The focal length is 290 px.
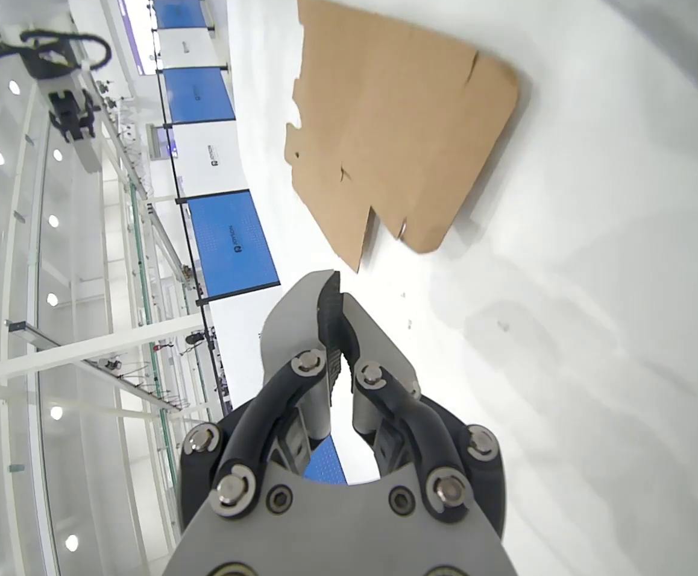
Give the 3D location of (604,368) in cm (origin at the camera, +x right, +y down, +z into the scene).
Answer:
(8.4, 2.6, 9.2)

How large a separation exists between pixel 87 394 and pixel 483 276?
5.936 meters

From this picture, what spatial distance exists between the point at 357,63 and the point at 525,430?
21.0 cm

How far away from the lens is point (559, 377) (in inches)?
4.23

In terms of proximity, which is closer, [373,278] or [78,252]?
[373,278]

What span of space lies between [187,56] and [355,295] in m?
6.309

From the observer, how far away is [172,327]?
2.997 m

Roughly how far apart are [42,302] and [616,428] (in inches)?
218.06

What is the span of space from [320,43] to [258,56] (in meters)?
0.254

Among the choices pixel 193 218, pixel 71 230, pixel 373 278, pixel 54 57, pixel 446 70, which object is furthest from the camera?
pixel 71 230

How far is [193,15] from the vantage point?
5064 mm

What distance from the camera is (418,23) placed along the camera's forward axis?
0.429ft

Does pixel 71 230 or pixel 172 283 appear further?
pixel 172 283

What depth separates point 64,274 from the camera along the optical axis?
4527mm

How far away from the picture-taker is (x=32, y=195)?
393.5 cm

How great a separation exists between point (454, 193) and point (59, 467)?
5367 mm

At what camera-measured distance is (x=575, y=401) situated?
103 mm

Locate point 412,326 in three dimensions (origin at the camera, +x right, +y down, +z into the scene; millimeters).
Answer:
(42, 26, 193)

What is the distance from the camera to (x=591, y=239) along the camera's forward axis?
8.9cm

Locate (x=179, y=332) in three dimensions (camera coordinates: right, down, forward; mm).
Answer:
(-1846, 485, 3039)

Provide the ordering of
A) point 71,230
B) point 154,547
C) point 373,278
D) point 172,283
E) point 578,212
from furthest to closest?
point 172,283 > point 71,230 > point 154,547 > point 373,278 > point 578,212

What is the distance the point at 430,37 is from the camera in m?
0.118
